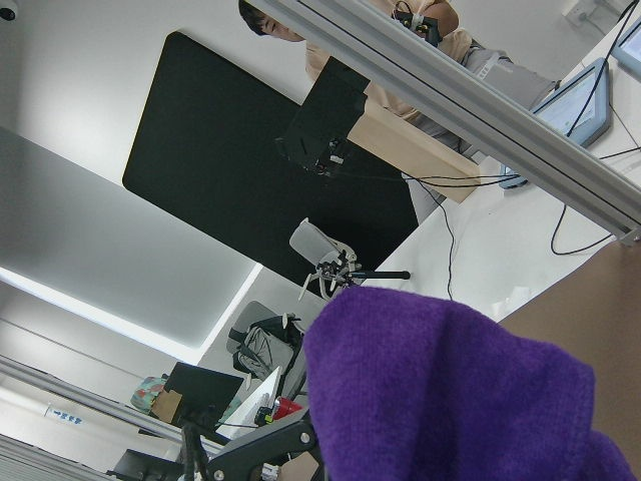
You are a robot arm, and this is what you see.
Comparing how far point <82, 59> and point <312, 15> are from the camera, the farther is point <82, 59>.
Point <303, 209> lies at roughly 2.96 m from the camera.
The depth gap between point <463, 171> and the farther point <248, 175> is 1.57 m.
The 3D distance between point <82, 59> and point <165, 144> comes to 0.64 m.
Point <303, 209> lies at a distance from point <463, 171> of about 1.72 m.
The distance from the camera to point <165, 144> is 2.87 m.
Measured from the camera, point <234, 63> is 2.52 m away.
